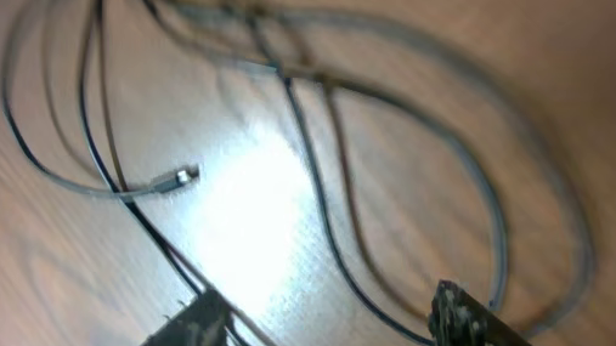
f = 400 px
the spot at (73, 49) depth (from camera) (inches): 10.0
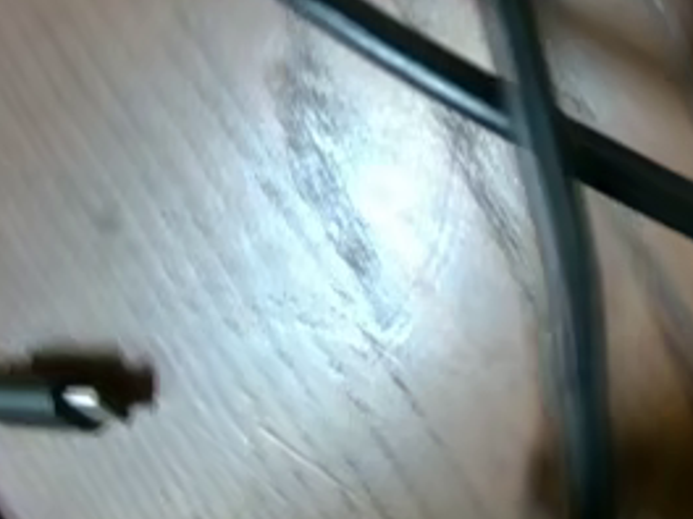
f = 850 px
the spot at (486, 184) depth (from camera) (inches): 3.7
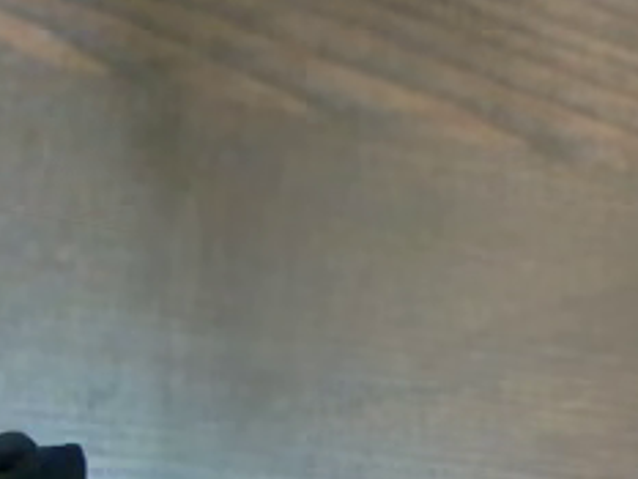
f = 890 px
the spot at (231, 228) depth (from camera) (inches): 13.0
